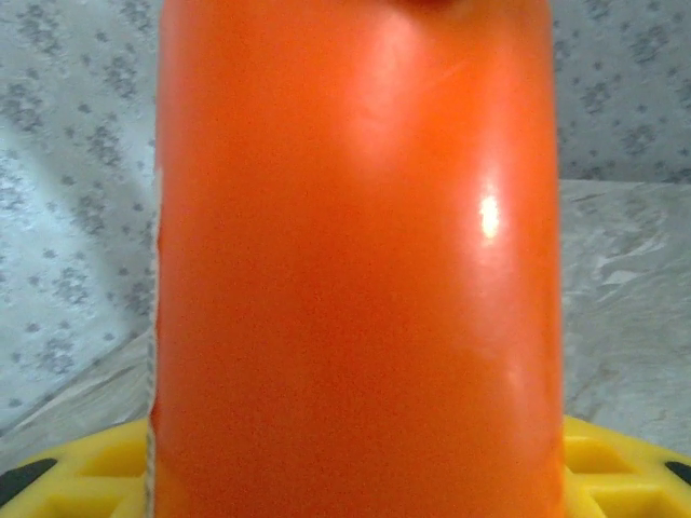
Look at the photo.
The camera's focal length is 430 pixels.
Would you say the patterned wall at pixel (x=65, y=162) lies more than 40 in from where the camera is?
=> No
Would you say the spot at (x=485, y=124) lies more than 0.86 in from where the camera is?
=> Yes
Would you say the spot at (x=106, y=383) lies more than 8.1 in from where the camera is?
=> Yes
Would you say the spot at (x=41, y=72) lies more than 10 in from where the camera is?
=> Yes
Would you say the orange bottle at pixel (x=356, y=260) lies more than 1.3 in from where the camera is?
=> Yes
